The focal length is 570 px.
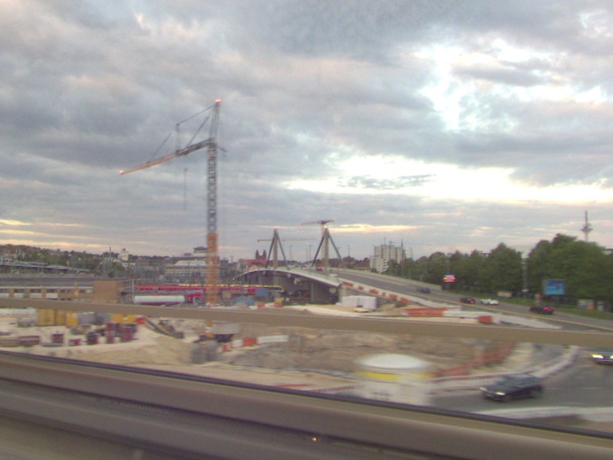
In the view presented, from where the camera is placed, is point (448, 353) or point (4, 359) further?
point (448, 353)

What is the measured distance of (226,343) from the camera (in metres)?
78.6

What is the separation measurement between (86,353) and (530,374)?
41871 millimetres

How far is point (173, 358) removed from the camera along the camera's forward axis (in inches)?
2457

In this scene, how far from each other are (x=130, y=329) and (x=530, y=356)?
43.8 metres

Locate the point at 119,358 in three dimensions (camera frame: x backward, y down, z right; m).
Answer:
(-59.10, 13.25, -20.14)

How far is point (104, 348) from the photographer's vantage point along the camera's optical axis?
59.4 m

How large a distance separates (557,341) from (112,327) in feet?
174

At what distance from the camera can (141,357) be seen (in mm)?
60653

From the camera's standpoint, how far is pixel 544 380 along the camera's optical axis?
165 ft

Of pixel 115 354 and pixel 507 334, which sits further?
pixel 507 334

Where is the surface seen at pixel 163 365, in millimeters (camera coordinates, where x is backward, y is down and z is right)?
(-58207, 13678, -15103)

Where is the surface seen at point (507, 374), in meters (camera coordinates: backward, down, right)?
(-47.76, 11.01, 15.50)

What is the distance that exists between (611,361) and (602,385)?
9.55m

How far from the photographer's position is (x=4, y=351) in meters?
56.6

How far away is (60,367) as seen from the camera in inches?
2140

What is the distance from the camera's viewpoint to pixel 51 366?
5493 cm

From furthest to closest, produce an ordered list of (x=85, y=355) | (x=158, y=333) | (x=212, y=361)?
(x=158, y=333)
(x=212, y=361)
(x=85, y=355)

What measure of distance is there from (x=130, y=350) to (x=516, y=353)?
138 ft

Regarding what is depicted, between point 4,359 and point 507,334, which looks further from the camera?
point 507,334

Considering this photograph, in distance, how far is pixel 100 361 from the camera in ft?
189

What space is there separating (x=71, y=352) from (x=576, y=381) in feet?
155

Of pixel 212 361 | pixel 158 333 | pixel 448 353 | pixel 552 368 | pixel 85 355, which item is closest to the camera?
pixel 552 368
